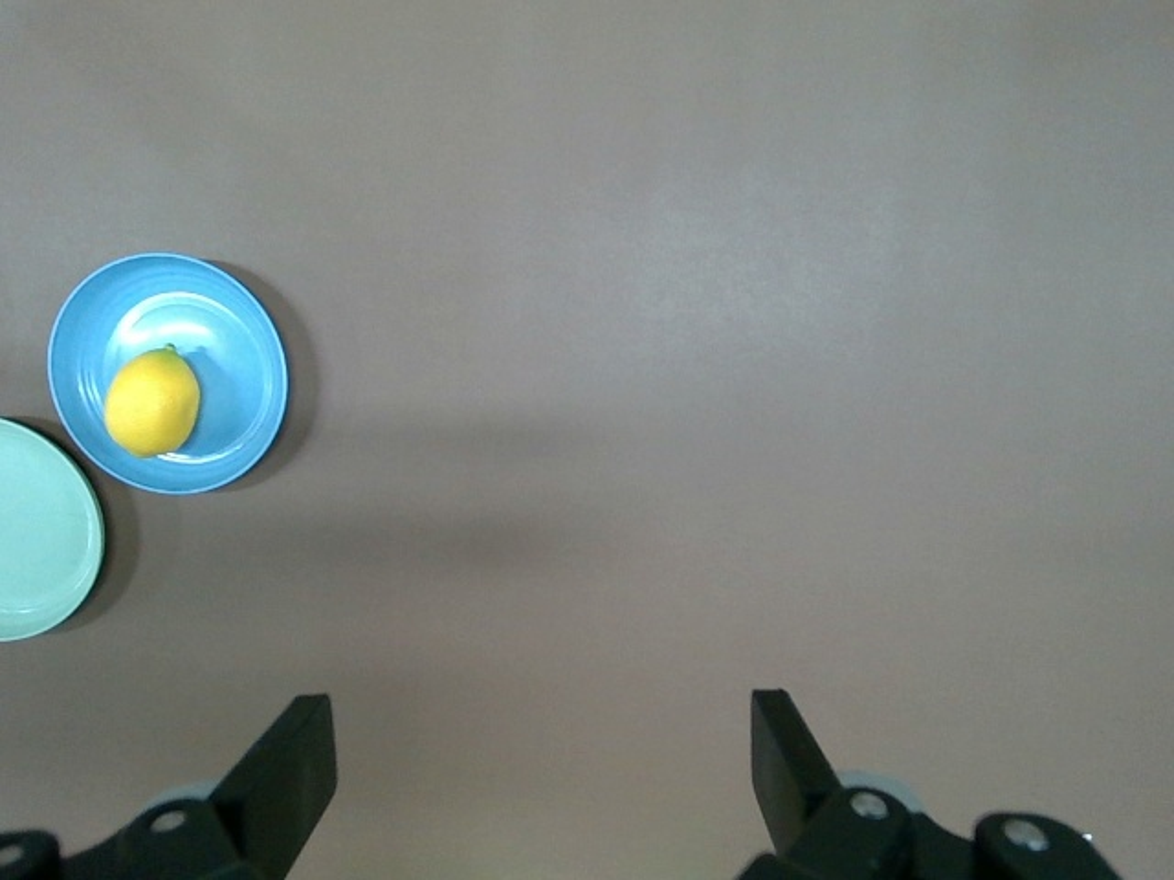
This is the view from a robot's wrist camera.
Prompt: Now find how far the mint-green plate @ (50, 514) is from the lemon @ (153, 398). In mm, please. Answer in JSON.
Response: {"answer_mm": 175}

